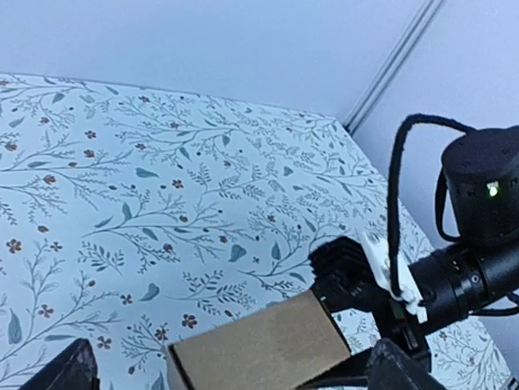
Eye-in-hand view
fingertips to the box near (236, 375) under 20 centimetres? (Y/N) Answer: Y.
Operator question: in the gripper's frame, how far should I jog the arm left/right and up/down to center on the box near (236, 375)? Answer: 0.2 centimetres right / 11.3 centimetres down.
